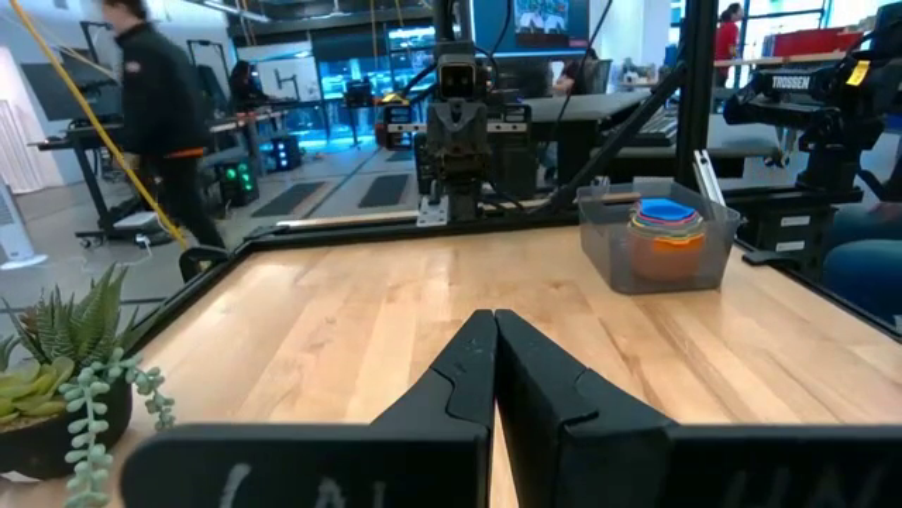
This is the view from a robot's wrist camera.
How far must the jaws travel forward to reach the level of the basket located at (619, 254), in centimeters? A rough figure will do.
38 cm
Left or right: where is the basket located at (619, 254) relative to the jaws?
right
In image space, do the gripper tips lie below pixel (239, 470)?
no
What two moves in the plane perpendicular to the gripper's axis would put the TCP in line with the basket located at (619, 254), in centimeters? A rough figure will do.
right 17 cm, down 11 cm
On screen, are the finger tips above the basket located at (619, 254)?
no
